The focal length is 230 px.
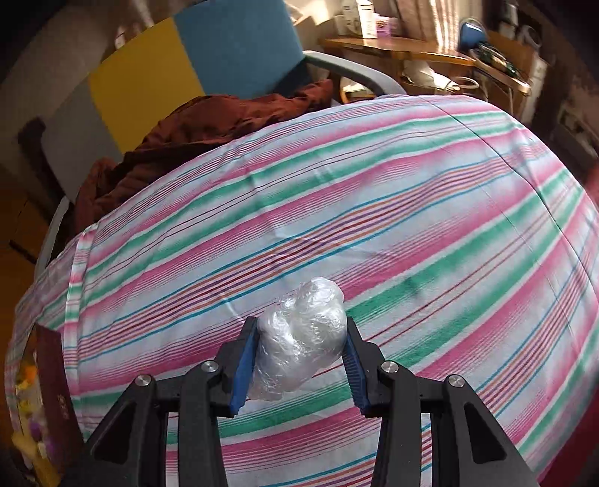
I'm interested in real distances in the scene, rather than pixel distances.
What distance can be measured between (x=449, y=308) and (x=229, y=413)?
158 mm

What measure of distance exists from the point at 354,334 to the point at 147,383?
8.9 centimetres

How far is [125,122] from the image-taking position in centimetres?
52.6

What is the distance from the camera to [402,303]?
0.502 ft

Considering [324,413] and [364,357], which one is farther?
[324,413]

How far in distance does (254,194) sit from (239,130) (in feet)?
0.57

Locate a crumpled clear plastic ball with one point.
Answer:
[303,337]

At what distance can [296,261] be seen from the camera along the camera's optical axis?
0.611 ft

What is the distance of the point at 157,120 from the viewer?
0.58 metres

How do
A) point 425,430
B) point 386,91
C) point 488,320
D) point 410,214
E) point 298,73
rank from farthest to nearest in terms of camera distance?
1. point 298,73
2. point 386,91
3. point 410,214
4. point 488,320
5. point 425,430

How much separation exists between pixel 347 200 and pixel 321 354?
0.482 feet

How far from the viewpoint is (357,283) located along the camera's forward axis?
0.548 feet

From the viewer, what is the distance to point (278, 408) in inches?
5.30

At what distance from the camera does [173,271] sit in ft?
0.68

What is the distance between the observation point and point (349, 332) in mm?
103

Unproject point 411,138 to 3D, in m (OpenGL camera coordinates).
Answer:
(0.142, 0.155, -0.233)

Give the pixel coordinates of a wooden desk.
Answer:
(412, 53)

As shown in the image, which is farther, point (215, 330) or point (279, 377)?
point (215, 330)

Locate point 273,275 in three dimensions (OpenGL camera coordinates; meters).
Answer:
(-0.020, -0.010, -0.185)
